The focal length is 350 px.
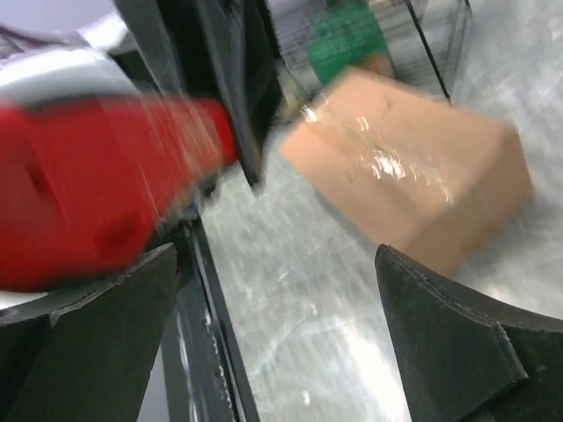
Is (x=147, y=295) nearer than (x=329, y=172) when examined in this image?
Yes

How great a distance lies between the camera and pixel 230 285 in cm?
59.3

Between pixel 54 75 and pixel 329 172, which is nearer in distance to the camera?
pixel 54 75

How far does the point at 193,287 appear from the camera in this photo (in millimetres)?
650

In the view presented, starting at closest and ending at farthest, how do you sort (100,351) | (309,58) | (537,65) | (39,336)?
(39,336), (100,351), (537,65), (309,58)

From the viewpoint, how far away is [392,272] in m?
0.126

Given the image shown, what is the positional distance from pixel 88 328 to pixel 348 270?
40.4 centimetres

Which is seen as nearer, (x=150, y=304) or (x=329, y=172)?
(x=150, y=304)

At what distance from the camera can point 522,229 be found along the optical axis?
1.177ft

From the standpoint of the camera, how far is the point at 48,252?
82mm

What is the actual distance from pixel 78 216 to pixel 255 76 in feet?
0.430

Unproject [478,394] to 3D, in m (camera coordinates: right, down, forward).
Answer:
(0.039, 0.038, 0.070)

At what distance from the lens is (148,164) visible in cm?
10.8

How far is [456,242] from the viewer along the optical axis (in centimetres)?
34.2

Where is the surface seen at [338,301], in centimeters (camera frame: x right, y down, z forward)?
(6.5, 12.0, 45.1)

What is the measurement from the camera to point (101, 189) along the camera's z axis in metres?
0.092

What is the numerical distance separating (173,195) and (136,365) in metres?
0.057

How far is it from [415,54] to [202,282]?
0.556 m

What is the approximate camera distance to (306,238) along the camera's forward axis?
1.766ft

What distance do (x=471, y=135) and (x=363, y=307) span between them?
229mm

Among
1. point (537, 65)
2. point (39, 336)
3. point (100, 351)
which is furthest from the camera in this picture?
point (537, 65)

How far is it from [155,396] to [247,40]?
589mm

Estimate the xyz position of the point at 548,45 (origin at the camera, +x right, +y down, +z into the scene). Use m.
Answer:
(0.340, -0.214, 0.447)
